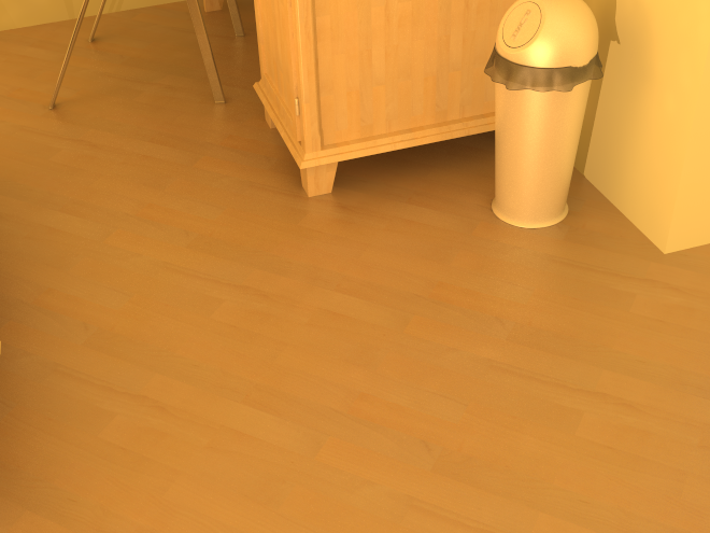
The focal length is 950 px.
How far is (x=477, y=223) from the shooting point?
2.31m

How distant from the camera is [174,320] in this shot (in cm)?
205

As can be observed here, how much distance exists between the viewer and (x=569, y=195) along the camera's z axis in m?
2.40

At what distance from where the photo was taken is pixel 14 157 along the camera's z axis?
2.65m

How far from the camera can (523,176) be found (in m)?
2.21

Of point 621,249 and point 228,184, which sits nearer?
point 621,249

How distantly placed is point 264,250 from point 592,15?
2.90ft

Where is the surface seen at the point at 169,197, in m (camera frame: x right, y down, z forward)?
(-0.48, -0.18, 2.45)

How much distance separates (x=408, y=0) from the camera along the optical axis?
2236 mm

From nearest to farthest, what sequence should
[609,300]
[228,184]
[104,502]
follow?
1. [104,502]
2. [609,300]
3. [228,184]

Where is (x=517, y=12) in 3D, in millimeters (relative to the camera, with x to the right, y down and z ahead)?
(344, -538, 2065)

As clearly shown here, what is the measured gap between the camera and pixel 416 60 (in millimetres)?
2334

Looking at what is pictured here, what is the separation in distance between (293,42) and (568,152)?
2.22 feet

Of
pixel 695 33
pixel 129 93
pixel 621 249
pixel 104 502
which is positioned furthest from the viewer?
pixel 129 93

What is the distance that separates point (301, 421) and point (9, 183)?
1227mm

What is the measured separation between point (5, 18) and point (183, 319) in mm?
1874

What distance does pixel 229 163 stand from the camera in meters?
2.58

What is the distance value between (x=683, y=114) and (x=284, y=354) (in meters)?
0.96

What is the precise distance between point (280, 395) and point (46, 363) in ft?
1.66

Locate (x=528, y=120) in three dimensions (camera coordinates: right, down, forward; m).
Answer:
(0.38, -0.32, 2.12)

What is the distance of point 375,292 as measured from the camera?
6.92 feet

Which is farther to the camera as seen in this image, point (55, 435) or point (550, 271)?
point (550, 271)

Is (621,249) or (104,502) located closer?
(104,502)
